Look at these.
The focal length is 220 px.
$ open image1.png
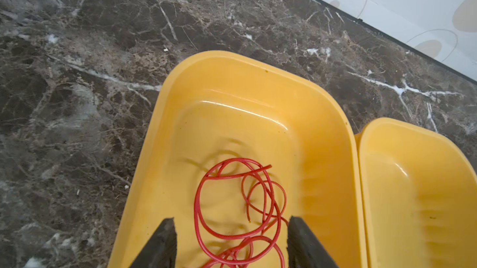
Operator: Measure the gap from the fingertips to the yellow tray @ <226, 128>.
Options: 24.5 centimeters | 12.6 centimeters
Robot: 12.6 centimeters
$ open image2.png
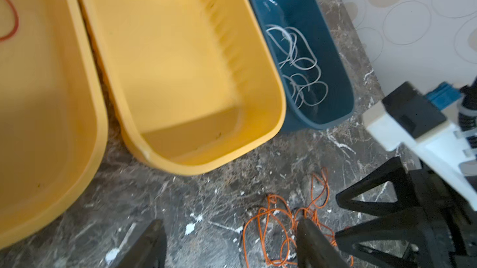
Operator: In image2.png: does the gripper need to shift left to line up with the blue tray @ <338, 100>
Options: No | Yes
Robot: No
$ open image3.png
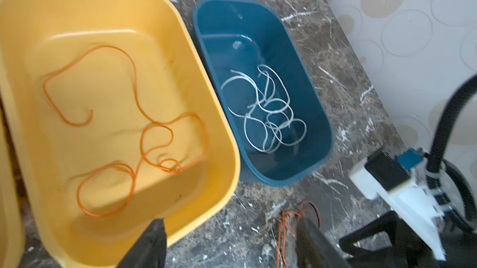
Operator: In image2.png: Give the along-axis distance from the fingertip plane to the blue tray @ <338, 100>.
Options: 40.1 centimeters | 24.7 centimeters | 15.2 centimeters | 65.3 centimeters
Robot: 24.7 centimeters
